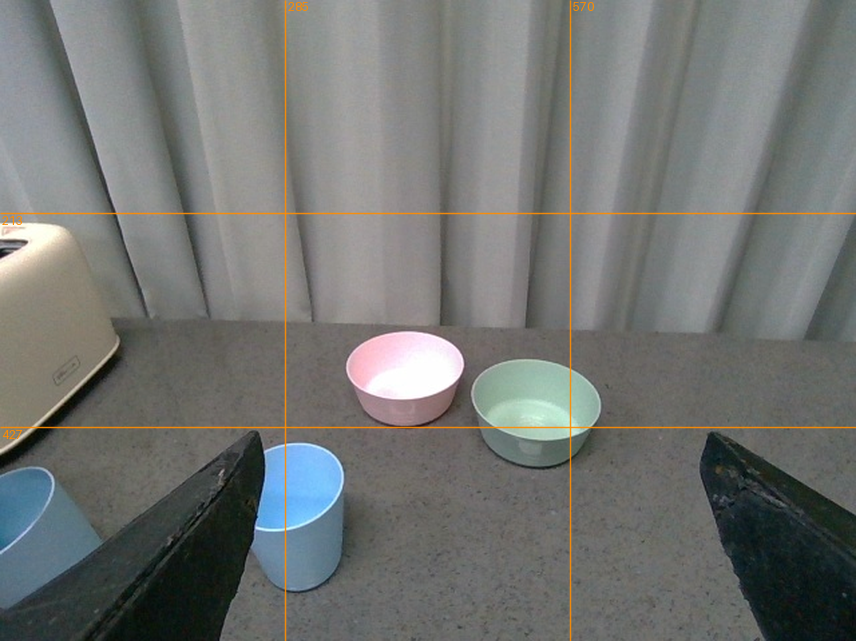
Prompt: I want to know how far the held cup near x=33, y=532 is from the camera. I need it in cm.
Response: 31.7

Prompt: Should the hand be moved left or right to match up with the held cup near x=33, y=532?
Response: left

